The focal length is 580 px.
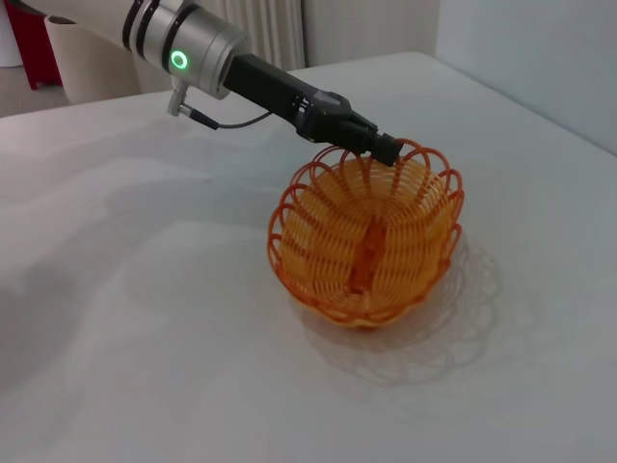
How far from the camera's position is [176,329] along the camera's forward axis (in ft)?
1.24

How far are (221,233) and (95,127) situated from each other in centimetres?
29.5

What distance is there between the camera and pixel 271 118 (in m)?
0.67

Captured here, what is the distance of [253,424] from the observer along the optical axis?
0.31 metres

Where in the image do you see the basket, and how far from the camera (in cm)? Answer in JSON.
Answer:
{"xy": [366, 242], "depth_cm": 41.9}

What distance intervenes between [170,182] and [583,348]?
37.5 centimetres

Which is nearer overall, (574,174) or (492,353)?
(492,353)

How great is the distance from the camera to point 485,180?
1.701 ft

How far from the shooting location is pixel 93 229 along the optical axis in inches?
19.23

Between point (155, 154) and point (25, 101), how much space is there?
204.6cm

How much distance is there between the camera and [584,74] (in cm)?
56.7

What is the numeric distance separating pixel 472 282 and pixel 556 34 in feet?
1.07

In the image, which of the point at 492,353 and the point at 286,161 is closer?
the point at 492,353

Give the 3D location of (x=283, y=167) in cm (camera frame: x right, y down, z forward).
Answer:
(-3.0, -6.3, 56.2)

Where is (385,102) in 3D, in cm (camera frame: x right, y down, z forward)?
(8.3, -15.3, 68.9)

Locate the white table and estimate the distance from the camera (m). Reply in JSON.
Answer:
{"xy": [146, 367], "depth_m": 0.353}

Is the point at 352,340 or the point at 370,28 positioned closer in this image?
the point at 352,340

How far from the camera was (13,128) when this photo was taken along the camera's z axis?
0.68 m

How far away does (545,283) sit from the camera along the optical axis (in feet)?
1.30
